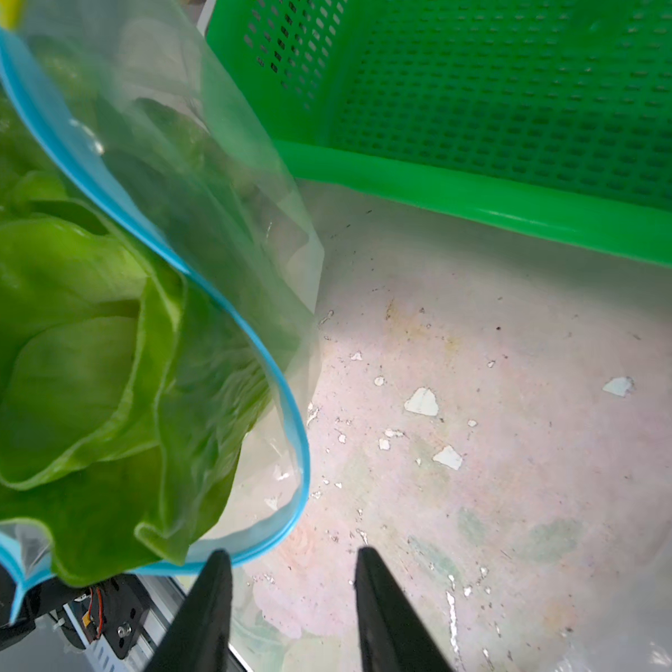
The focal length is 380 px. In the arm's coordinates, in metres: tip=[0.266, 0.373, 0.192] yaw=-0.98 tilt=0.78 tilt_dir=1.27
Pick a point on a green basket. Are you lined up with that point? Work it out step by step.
Green basket: at (601, 124)
Spot straight below the gripper: (431, 460)
Error right in the image ≈ 0.097 m
Error up in the image ≈ 0.177 m
Image right, in the arm's axes = (cos(yaw), sin(yaw)) = (cos(-0.98), sin(-0.98)) = (0.557, -0.830)
Image up, in the arm's axes = (-sin(yaw), cos(yaw)) = (0.830, 0.557)
Move = error right × image right + error up × image up = 0.097 × (0.557, -0.830) + 0.177 × (0.830, 0.557) = (0.201, 0.018) m
Goal = tip + move = (0.266, 0.373) + (0.201, 0.018) = (0.467, 0.391) m
Length of the move = √(0.201² + 0.018²) = 0.202 m
Lined up (within 0.02 m)? 0.202 ≥ 0.02, so no
